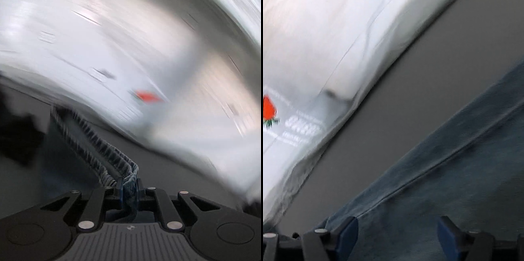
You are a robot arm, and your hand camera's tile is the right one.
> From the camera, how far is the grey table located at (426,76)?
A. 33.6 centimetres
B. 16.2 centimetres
A.
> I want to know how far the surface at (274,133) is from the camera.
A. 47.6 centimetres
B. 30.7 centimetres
A.
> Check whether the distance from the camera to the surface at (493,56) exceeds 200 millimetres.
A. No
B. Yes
B.
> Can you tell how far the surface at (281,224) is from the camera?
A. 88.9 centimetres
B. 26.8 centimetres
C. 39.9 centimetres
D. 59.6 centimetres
D.
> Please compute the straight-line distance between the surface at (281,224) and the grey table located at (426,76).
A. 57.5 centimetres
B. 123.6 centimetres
A.
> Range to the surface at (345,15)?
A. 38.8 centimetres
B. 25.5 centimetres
A.
